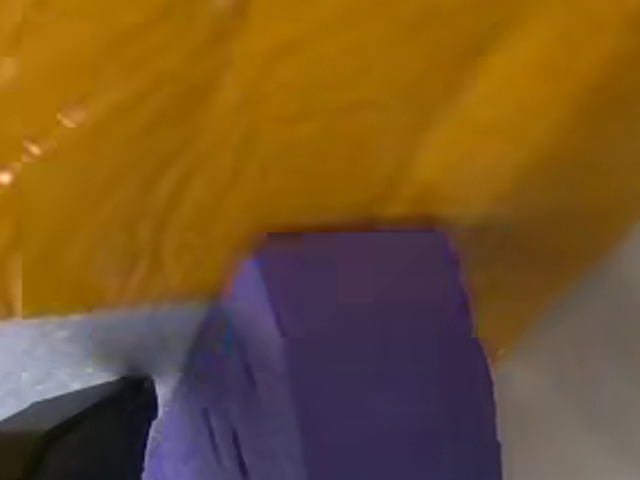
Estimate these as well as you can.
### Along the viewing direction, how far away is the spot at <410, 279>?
It's roughly 8.1 cm from the lens.

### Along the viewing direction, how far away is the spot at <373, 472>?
It's roughly 7.7 cm from the lens.

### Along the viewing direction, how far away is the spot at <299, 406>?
It's roughly 7.5 cm from the lens.

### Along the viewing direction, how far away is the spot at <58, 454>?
It's roughly 7.4 cm from the lens.

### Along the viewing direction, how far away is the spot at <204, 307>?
It's roughly 8.9 cm from the lens.

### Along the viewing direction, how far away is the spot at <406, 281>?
It's roughly 8.1 cm from the lens.

